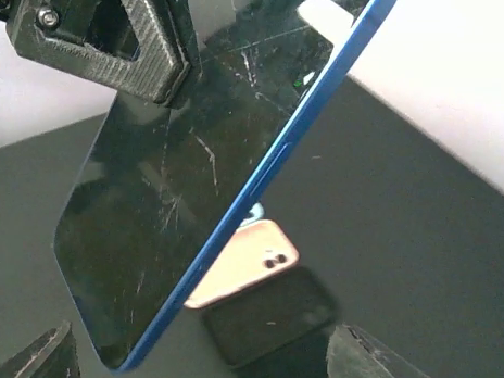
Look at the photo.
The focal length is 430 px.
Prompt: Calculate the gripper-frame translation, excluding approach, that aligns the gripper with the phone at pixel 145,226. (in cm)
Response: 1.8 cm to the left and 0.7 cm up

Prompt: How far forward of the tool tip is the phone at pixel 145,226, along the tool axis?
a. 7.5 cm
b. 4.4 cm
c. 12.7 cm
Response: b.

